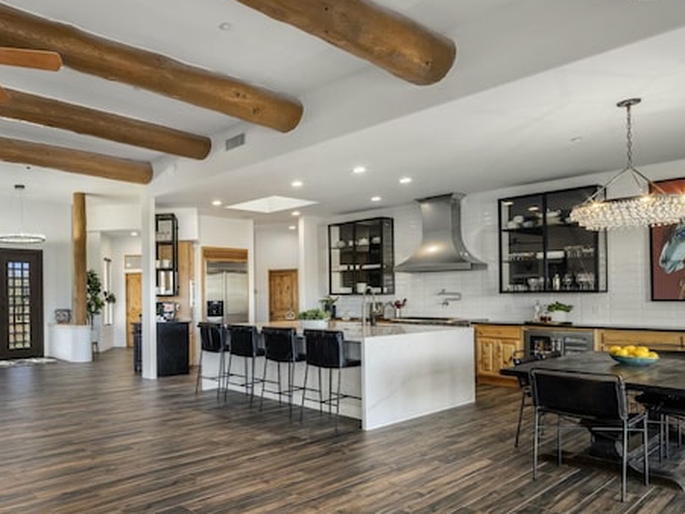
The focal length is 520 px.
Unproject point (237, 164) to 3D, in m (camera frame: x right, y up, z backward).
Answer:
(-1.25, 1.08, -6.17)

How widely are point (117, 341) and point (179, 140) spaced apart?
26.7ft

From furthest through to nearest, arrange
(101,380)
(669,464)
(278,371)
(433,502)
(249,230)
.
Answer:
(249,230) > (101,380) > (278,371) > (669,464) > (433,502)

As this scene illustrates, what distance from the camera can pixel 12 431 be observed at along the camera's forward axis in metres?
4.86

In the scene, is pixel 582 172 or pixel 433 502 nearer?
pixel 433 502

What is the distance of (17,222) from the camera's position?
34.2 feet

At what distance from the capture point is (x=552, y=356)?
4909mm

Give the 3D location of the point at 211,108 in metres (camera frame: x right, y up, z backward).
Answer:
(-1.18, 1.33, -4.73)

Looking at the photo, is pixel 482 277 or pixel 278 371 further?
pixel 482 277

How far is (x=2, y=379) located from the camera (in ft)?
26.0

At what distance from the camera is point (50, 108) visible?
522 centimetres

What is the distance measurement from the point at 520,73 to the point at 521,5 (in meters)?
0.46

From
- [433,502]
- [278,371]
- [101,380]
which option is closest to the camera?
[433,502]

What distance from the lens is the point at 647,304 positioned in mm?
6502

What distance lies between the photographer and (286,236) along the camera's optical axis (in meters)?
12.2

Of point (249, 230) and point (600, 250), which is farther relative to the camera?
point (249, 230)

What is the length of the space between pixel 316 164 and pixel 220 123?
128 cm

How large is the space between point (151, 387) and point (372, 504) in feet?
16.5

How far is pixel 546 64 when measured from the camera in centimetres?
354

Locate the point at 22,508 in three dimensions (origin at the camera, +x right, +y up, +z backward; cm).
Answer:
(-199, -156, -309)

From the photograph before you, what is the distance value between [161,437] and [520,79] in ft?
13.7

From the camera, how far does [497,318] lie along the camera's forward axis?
25.7 ft

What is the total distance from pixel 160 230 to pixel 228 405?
3838 mm
